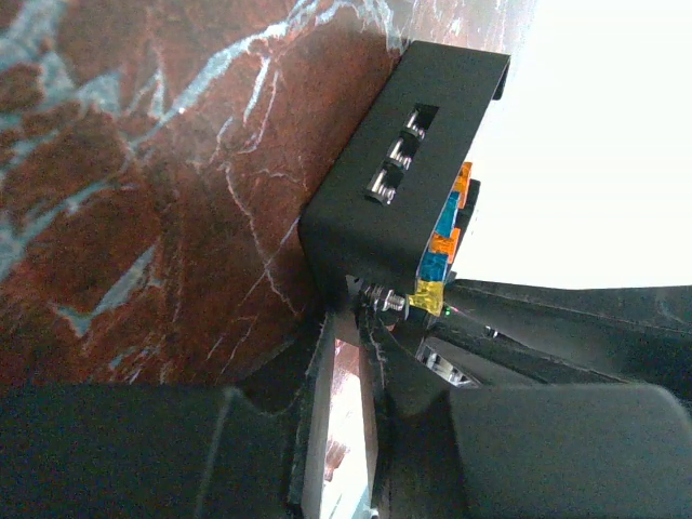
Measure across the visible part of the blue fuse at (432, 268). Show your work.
Real span ≈ 1.0 cm
Endpoints: (432, 280), (434, 253)
Apparent span = √((434 - 432)² + (280 - 253)²) = 27 px
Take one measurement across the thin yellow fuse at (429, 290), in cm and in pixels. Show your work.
Real span ≈ 1.1 cm
Endpoints: (423, 308), (434, 281)
Apparent span = √((434 - 423)² + (308 - 281)²) = 29 px
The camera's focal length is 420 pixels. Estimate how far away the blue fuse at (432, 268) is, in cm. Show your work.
Depth = focal length × real span / apparent span = 420 × 1.0 / 27 = 15.6 cm
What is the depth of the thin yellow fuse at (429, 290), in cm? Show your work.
Depth = focal length × real span / apparent span = 420 × 1.1 / 29 = 15.9 cm
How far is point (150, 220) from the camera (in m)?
0.06
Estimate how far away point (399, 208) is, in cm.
10.3
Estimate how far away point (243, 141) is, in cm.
7.6
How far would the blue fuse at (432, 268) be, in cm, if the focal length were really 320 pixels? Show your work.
Depth = focal length × real span / apparent span = 320 × 1.0 / 27 = 11.9 cm
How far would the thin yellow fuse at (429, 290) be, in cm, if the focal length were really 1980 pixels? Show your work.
Depth = focal length × real span / apparent span = 1980 × 1.1 / 29 = 75.1 cm
